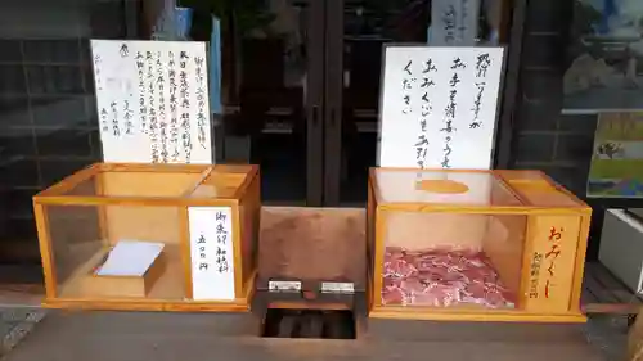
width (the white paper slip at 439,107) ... 0.27 metres
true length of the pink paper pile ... 0.26 metres
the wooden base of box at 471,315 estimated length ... 0.42 metres
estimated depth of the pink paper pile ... 1.80 metres
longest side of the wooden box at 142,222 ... 0.44 metres
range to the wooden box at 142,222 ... 1.87 metres
